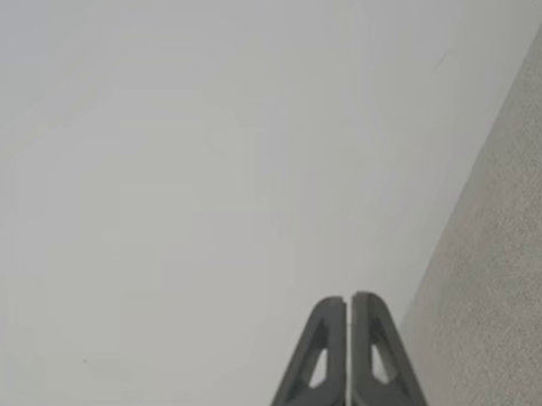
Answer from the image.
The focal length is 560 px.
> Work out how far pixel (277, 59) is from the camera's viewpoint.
60.4 cm.
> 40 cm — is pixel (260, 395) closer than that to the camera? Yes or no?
No.
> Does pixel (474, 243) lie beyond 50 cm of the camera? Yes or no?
No.
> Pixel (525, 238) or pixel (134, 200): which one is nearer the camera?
Pixel (525, 238).
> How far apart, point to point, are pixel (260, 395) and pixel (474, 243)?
49.8 cm.
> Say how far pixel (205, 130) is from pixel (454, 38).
28.0 cm.
